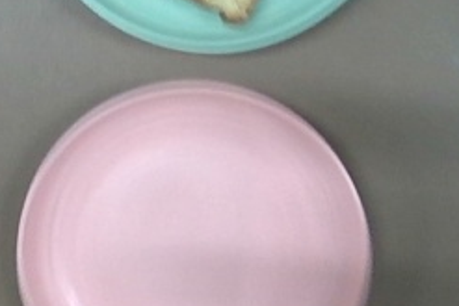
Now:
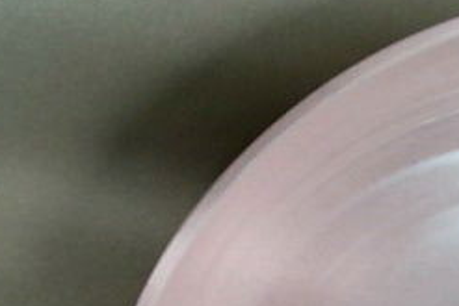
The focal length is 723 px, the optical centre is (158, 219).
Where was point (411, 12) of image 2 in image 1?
[101, 90]
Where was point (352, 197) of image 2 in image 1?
[90, 160]
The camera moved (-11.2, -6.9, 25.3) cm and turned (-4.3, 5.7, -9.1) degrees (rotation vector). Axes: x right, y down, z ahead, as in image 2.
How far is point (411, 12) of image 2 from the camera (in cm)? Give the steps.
In image 1: (101, 90)
Lens distortion: small
Corrected for the turn = (101, 90) rotated by (4.3, -5.7, 9.1) degrees = (53, 18)
Shift in x = 53 - 411 = -358 px
Pixels from centre = 53 - 158 = -105 px
Depth = (focal length * move right - pixels from centre * move ahead) / shift = (723 * (-11.2) - (-105) * 25.3) / (-358) = (-8097.6 - (-2656.5)) / (-358) = -5441.1 / (-358) = 15.2 cm
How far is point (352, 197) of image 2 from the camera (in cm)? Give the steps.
In image 1: (90, 160)
Lens distortion: small
Corrected for the turn = (90, 160) rotated by (4.3, -5.7, 9.1) degrees = (31, 88)
Shift in x = 31 - 352 = -321 px
Pixels from centre = 31 - 158 = -127 px
Depth = (focal length * move right - pixels from centre * move ahead) / shift = (723 * (-11.2) - (-127) * 25.3) / (-321) = (-8097.6 - (-3213.1)) / (-321) = -4884.5 / (-321) = 15.2 cm
